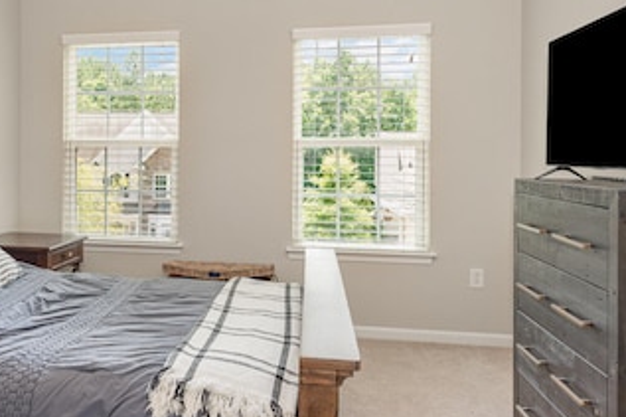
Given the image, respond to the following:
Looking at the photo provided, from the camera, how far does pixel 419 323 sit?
14.8ft

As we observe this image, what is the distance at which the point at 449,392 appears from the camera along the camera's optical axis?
3633 mm

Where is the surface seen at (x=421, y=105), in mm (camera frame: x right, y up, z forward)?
(716, 715, 4395)

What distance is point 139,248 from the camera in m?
4.47

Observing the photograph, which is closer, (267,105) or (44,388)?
(44,388)

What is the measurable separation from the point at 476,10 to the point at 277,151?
162cm

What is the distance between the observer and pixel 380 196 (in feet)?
14.7

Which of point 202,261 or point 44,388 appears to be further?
point 202,261

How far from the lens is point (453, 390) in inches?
144

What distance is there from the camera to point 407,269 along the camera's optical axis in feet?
14.6

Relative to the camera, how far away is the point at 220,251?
4.47 m

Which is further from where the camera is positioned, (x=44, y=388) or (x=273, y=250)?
(x=273, y=250)

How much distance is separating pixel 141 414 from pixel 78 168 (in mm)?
3207

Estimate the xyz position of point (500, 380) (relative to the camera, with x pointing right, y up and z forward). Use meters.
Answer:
(1.00, -0.94, 3.87)

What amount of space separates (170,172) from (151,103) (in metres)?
0.54

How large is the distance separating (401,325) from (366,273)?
0.41 metres

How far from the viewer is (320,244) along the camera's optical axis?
14.7ft

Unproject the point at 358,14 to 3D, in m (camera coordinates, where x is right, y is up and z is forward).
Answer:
(0.30, 1.34, 4.28)

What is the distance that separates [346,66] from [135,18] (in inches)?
62.2

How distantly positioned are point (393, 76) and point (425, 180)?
0.75 m

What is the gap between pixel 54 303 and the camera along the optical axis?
2.54m
